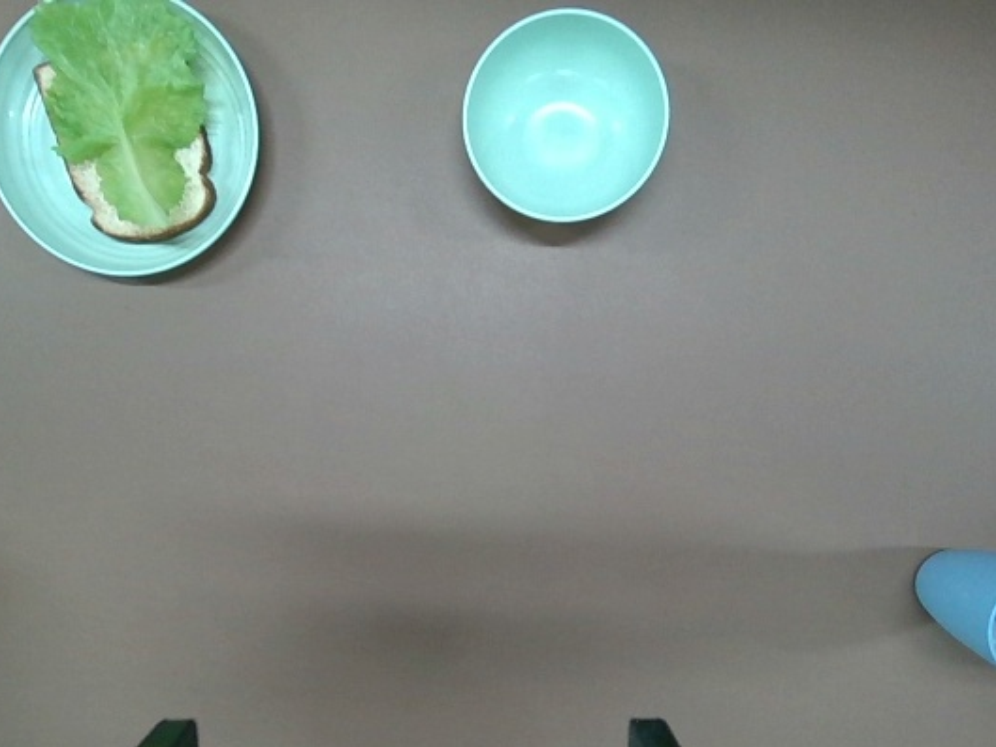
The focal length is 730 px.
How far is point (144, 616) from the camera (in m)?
0.590
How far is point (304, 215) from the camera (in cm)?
54.3
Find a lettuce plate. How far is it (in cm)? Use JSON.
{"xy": [230, 179], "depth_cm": 53.4}
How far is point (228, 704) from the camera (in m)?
0.598
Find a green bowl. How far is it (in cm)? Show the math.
Location: (567, 115)
Endpoints: (462, 115), (671, 115)
Apparent span = 671 − 462 = 209 px
Actual span ≈ 13.9 cm
Depth = focal length × actual span / apparent span = 730 × 13.9 / 209 = 48.6 cm
